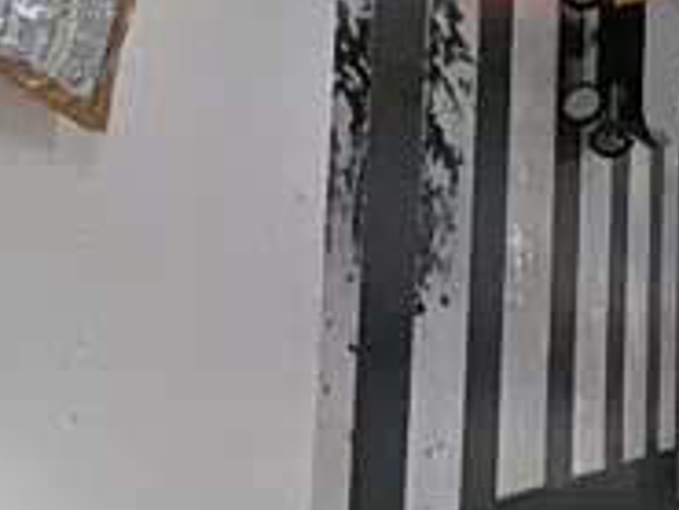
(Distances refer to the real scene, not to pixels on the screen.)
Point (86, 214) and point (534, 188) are 3.12 m apart.
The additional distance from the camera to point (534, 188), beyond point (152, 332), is 2.95 m.
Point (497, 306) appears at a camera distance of 3.00 m.
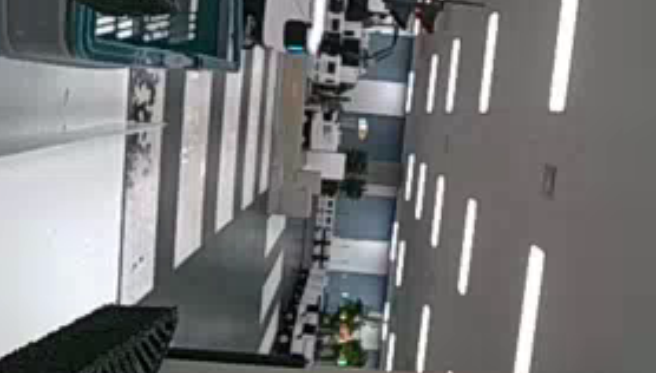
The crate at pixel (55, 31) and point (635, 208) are 3.21 m apart.
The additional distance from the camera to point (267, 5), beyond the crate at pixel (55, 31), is 3.35 m.
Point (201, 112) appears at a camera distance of 3.50 m.
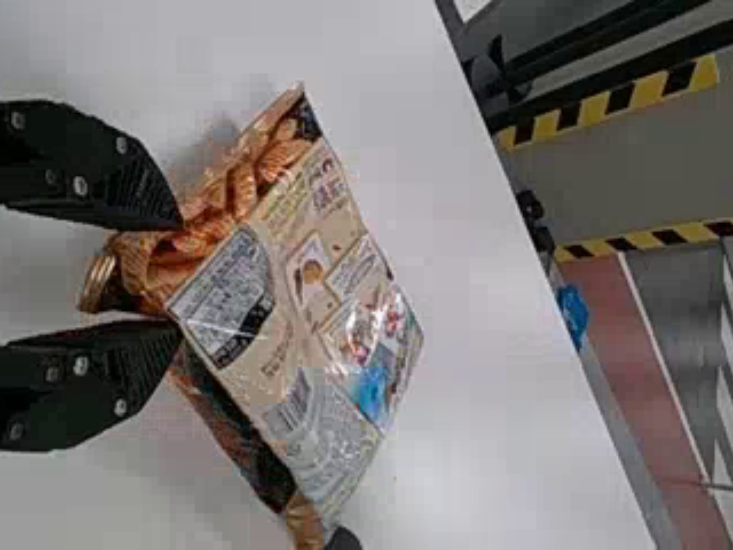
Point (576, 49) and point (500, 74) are 0.45 m apart.
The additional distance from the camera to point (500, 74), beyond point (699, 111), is 0.54 m.
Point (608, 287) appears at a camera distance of 3.13 m.
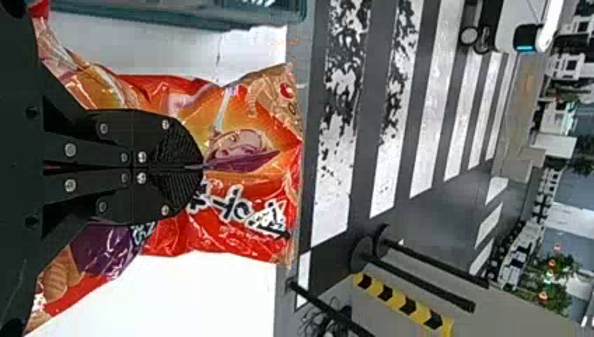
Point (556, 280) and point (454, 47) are 8.23 m apart.
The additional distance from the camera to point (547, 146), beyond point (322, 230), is 6.24 m.
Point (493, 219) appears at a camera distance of 6.88 m.
